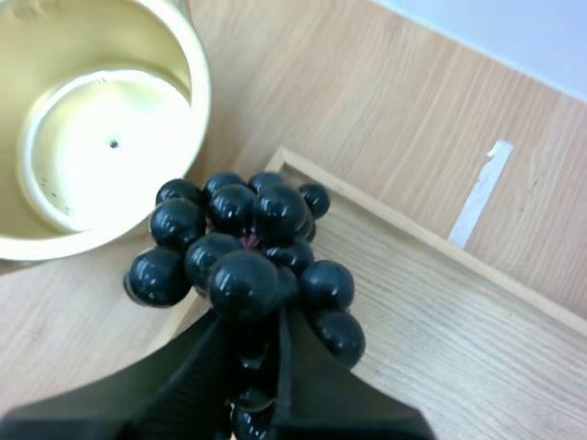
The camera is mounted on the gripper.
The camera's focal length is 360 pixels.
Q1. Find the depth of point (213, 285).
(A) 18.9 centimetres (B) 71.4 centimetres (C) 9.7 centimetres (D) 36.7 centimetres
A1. C

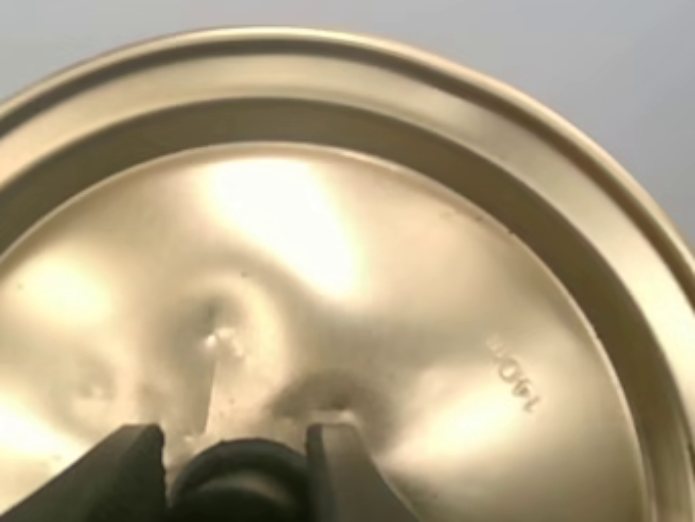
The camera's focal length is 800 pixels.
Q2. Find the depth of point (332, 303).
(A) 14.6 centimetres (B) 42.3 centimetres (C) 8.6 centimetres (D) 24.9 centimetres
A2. A

